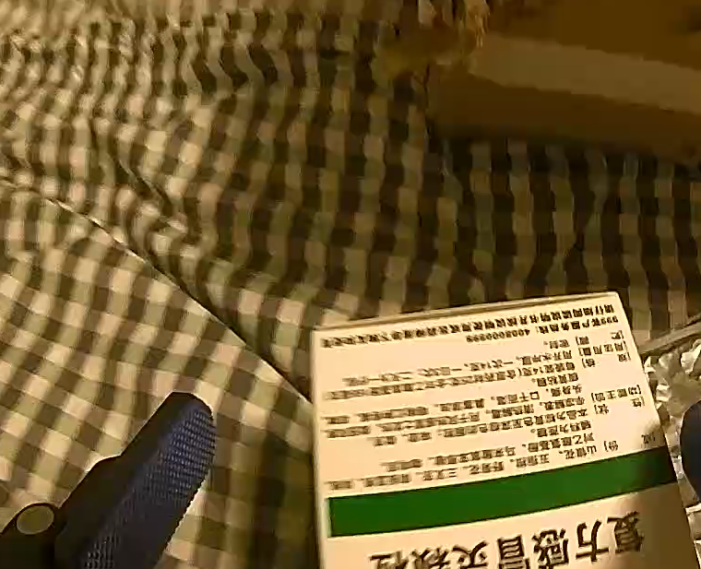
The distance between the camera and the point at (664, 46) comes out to 11.5 cm.
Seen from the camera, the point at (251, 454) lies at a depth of 19.0 cm.
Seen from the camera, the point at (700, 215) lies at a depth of 23.0 cm.
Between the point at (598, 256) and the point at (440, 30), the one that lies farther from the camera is the point at (598, 256).
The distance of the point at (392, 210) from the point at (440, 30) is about 11.9 cm.
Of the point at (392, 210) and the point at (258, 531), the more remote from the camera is the point at (392, 210).
